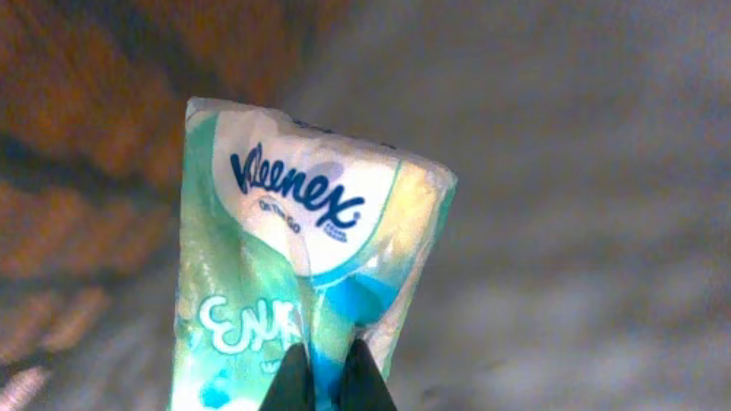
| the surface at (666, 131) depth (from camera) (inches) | 7.5 |
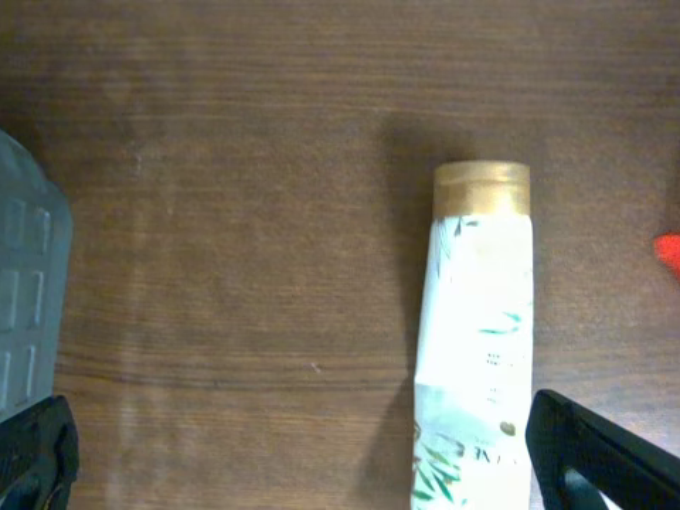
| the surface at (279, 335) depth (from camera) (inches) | 10.5 |
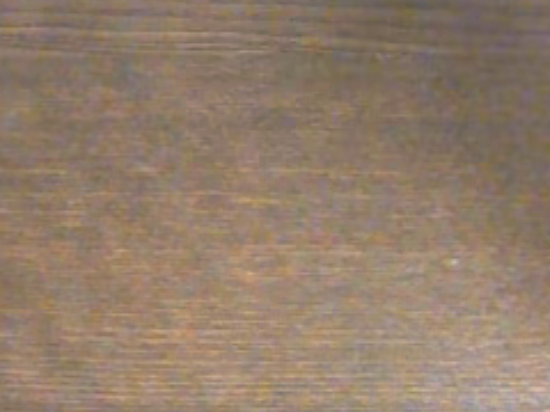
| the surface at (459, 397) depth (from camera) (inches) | 10.5 |
